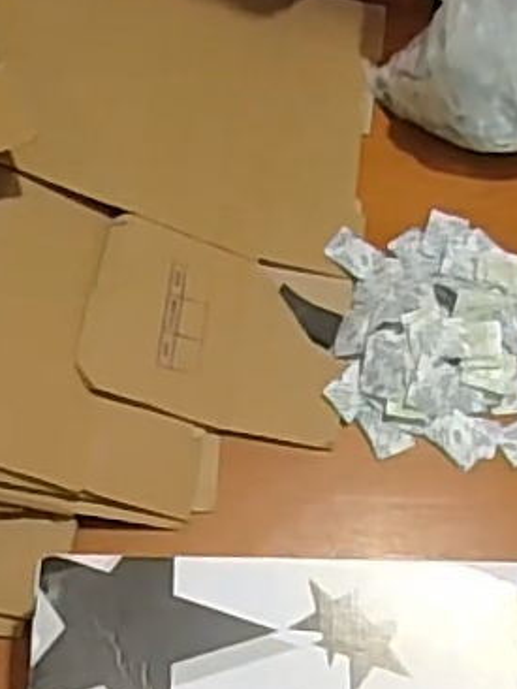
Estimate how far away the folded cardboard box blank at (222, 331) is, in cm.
73.5
